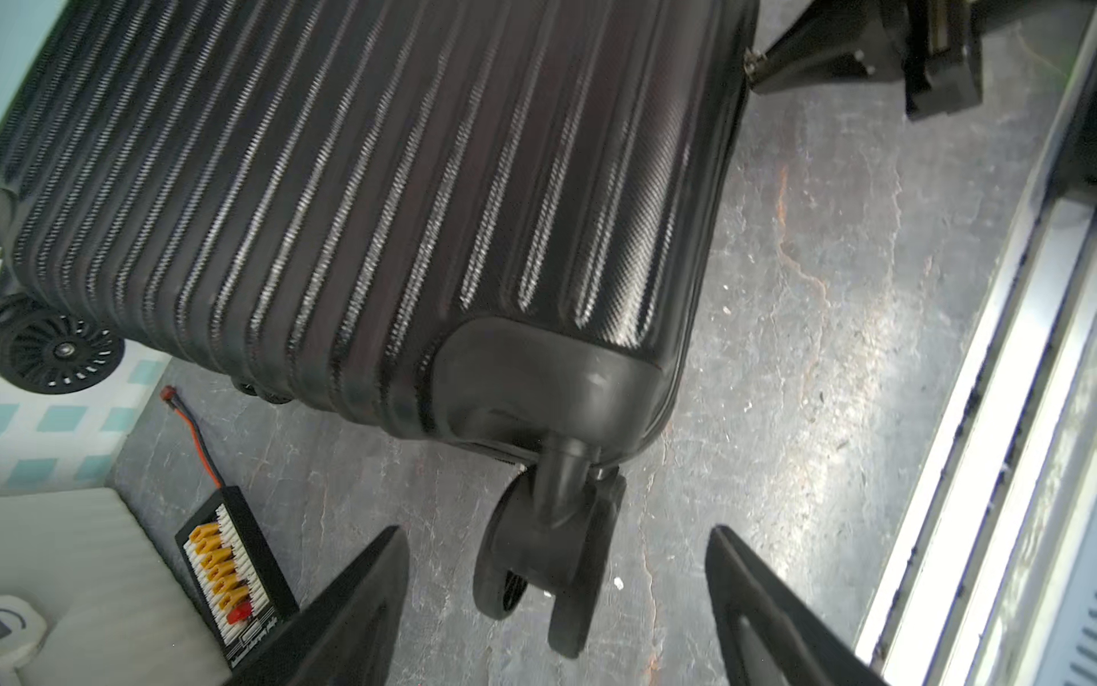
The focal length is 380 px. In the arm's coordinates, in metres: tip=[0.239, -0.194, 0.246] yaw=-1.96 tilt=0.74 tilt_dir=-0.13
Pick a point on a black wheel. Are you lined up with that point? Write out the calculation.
Black wheel: pixel (497, 584)
Going straight down, the gripper lands at: (578, 518)
Gap right in the picture: about -0.030 m
Gap up in the picture: about -0.022 m
Picture right, in the arm's axes = (cos(yaw), sin(yaw)) = (cos(-1.96), sin(-1.96)) = (-0.379, -0.925)
Picture up, in the arm's axes = (-sin(yaw), cos(yaw)) = (0.925, -0.379)
Move = gap right * picture right + gap up * picture up = -0.030 * (-0.379, -0.925) + (-0.022) * (0.925, -0.379) = (-0.009, 0.036) m
Goal = tip + move = (0.239, -0.194) + (-0.009, 0.036) = (0.230, -0.158) m
Distance to move = sqrt((-0.009)^2 + 0.036^2) = 0.037 m
Lined up (within 0.02 m)? 0.037 >= 0.02, so no
